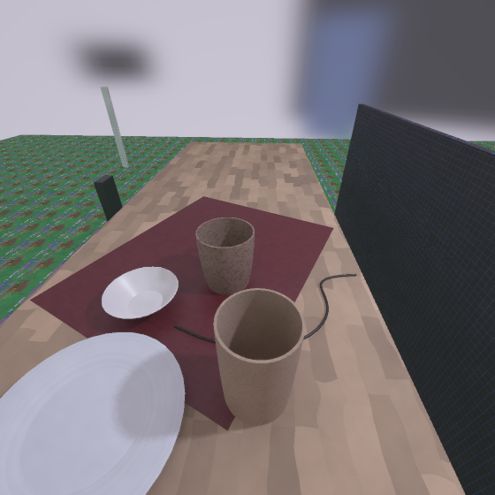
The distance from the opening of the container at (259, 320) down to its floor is 12.5 centimetres.
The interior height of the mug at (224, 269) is 10.2 centimetres.
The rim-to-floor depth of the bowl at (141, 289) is 2.9 centimetres.
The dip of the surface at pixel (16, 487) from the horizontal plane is 21 deg.
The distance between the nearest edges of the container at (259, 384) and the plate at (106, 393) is 4.3 centimetres.
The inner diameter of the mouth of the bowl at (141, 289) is 11.2 centimetres.
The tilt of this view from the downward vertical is 55 deg.
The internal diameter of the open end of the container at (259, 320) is 8.0 centimetres.
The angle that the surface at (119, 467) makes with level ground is 20 deg.
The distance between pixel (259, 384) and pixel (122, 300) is 28.6 centimetres.
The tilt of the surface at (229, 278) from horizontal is 84 deg.
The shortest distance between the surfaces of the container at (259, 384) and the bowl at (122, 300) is 12.5 centimetres.
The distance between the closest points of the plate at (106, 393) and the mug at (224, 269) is 12.2 centimetres.
